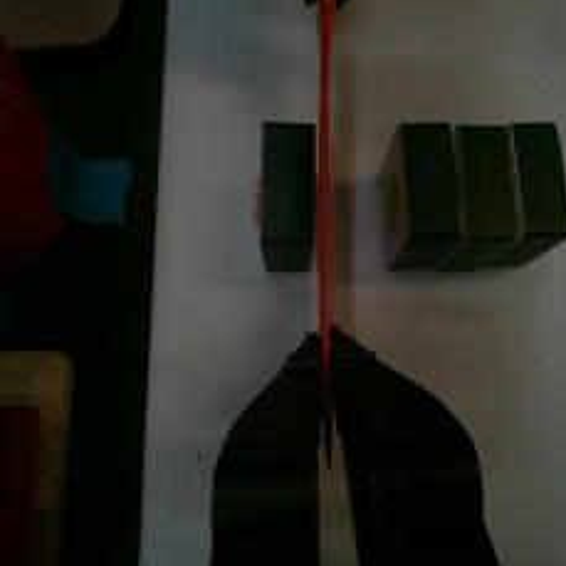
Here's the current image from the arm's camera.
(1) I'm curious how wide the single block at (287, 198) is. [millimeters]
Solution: Somewhere near 17 mm.
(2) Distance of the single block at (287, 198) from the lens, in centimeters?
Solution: I'd say 12.4 cm.
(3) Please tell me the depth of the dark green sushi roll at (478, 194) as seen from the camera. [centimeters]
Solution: 12.3 cm.
